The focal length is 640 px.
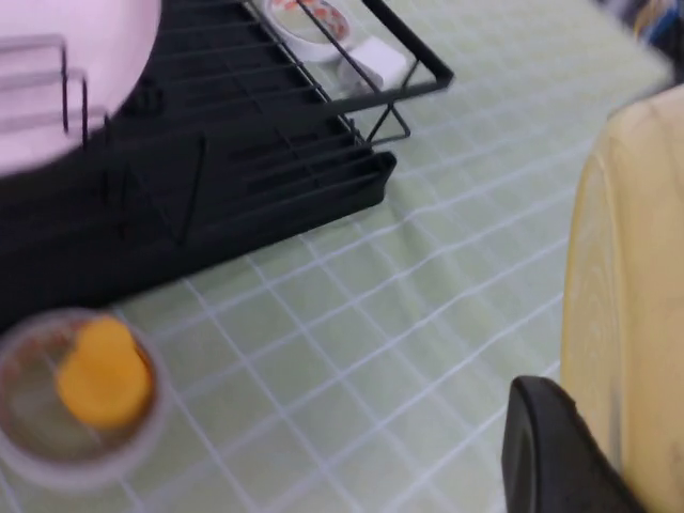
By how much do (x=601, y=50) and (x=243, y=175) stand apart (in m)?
0.611

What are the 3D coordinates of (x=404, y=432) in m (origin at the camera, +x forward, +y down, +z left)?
(0.421, 0.109, -0.043)

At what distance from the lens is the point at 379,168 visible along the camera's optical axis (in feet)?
1.698

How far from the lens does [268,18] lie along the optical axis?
0.654m

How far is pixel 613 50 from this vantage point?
0.883 m

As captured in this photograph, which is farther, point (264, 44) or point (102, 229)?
point (264, 44)

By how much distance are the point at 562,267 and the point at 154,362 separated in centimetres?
36.0

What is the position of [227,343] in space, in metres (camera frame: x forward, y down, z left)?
(0.428, 0.052, 0.074)

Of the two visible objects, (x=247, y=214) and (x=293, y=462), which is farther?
(x=247, y=214)

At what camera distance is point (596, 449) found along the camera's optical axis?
88 mm

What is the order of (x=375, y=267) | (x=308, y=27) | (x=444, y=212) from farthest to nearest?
1. (x=308, y=27)
2. (x=444, y=212)
3. (x=375, y=267)

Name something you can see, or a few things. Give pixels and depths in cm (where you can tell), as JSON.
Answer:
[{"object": "small bowl", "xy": [30, 412], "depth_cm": 36.5}, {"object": "plate", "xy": [631, 300]}, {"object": "white box", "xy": [374, 66], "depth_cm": 63.6}]

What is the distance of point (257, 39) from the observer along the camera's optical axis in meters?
0.635

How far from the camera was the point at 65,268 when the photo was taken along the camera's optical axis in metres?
0.399

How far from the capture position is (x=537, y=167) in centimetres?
65.7

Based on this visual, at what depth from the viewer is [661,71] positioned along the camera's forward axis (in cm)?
88.7

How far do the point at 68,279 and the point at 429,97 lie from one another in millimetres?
432

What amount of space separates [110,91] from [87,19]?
46mm
